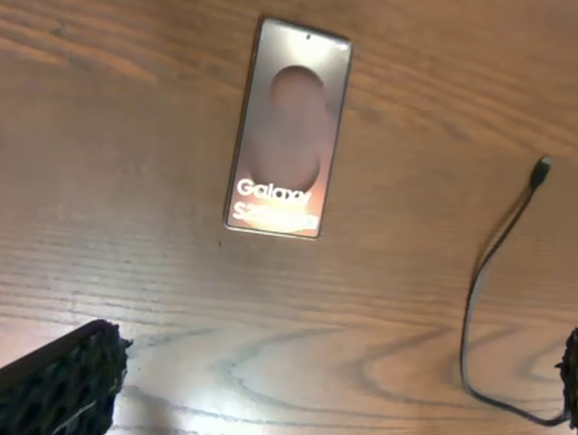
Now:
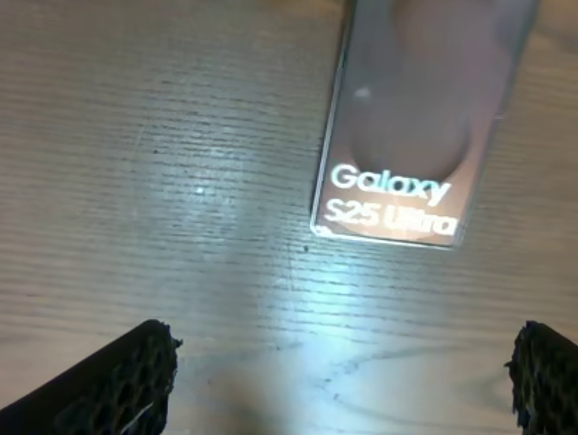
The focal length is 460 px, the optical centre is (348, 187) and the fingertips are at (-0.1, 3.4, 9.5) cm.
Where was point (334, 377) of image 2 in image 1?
[239, 362]
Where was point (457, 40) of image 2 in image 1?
[305, 109]
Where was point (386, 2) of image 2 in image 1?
[266, 89]
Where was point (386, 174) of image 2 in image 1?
[271, 186]
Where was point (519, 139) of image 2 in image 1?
[348, 169]
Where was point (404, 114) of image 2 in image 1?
[280, 149]
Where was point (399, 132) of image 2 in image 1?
[278, 160]
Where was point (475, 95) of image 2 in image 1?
[320, 140]
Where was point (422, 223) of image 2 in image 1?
[295, 220]
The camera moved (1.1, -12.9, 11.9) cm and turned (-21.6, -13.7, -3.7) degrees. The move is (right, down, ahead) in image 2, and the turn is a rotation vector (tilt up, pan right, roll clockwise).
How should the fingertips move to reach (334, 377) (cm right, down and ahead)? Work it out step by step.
Match in image 1: (239, 362)
Lens distortion: small
Corrected for the turn = (239, 362) rotated by (21.6, 13.7, 3.7) degrees = (351, 175)
Disparity in y = 175 - 377 = -202 px
Pixels from centre = 175 - 187 = -12 px
Depth = (focal length × move down - pixels from centre × move ahead) / disparity = (460 × (-12.9) - (-12) × 11.9) / (-202) = (-5934 - (-142.8)) / (-202) = -5791.2 / (-202) = 28.7 cm
Right of the camera = (x - centre x) × depth / focal length = (334 - 348) × 28.7 / 460 = -0.9 cm
Down from the camera = (y - centre y) × depth / focal length = (377 - 187) × 28.7 / 460 = 11.9 cm
Offset = (right, down, depth) - fingertips = (-0.9, 11.9, 28.7) - (-0.1, 3.4, 9.5) = (-0.8, 8.5, 19.2) cm
Between the fingers? no
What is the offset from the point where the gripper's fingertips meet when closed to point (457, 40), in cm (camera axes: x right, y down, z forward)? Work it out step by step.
Match in image 1: (305, 109)
Lens distortion: small
Corrected for the turn = (305, 109) rotated by (21.6, 13.7, 3.7) degrees = (431, -94)
Disparity in y = -94 - 40 = -134 px
Pixels from centre = -94 - 187 = -281 px
Depth = (focal length × move down - pixels from centre × move ahead) / disparity = (460 × (-12.9) - (-281) × 11.9) / (-134) = (-5934 - (-3343.9)) / (-134) = -2590.1 / (-134) = 19.3 cm
Right of the camera = (x - centre x) × depth / focal length = (457 - 348) × 19.3 / 460 = 4.6 cm
Down from the camera = (y - centre y) × depth / focal length = (40 - 187) × 19.3 / 460 = -6.2 cm
Offset = (right, down, depth) - fingertips = (4.6, -6.2, 19.3) - (-0.1, 3.4, 9.5) = (4.7, -9.6, 9.8) cm
Between the fingers? no
